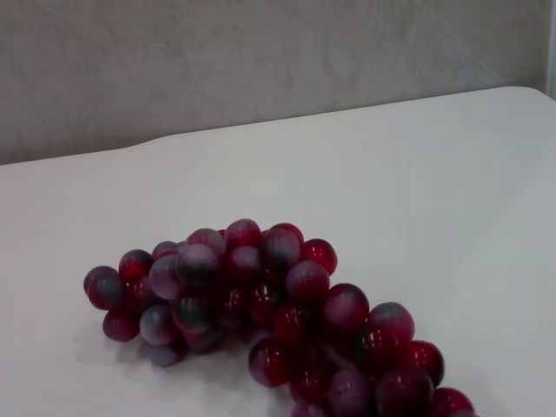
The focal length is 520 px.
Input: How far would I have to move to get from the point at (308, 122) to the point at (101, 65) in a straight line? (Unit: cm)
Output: 22.8cm
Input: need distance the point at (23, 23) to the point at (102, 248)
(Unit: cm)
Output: 29.7cm
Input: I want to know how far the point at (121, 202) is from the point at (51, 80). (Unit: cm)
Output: 20.4cm
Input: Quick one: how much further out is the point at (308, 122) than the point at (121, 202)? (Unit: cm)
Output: 11.8cm
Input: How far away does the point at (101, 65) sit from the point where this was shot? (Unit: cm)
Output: 56.1cm
